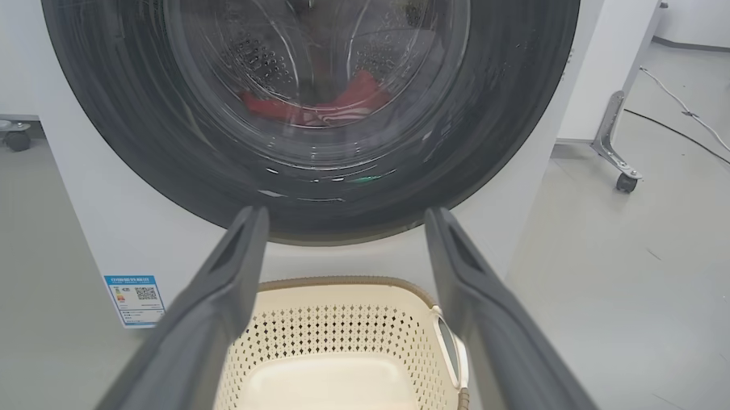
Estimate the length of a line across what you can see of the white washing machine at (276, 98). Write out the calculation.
Actual size ≈ 53.7 cm
Edge pixels: (35, 98), (567, 98)
Apparent size = 567 - 35 = 532 px
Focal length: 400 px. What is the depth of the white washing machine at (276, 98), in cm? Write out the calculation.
Distance = focal length * actual size / apparent size = 400 * 53.7 / 532 = 40.4 cm
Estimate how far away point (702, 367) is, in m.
0.58
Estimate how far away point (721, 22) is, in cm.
231.5
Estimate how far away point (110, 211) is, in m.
0.44
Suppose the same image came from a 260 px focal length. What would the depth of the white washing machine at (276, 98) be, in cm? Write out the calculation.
Distance = focal length * actual size / apparent size = 260 * 53.7 / 532 = 26.2 cm
